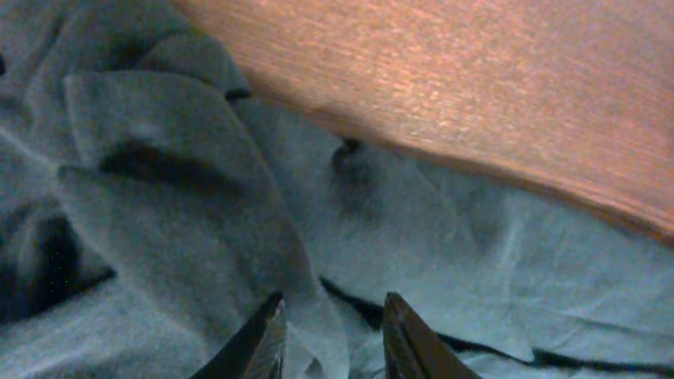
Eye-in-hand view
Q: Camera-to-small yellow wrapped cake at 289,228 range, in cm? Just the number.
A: no small yellow wrapped cake visible
Q: Looking at this photo, is pixel 345,265 farther from the camera than pixel 216,204?
A: yep
Q: Compute the norm of the vector from pixel 160,108 to pixel 425,282. Answer in cm. Just the number.
A: 14.3
Q: Point to the bare wooden table.
A: 475,85
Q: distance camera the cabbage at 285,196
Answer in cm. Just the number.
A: not in the image
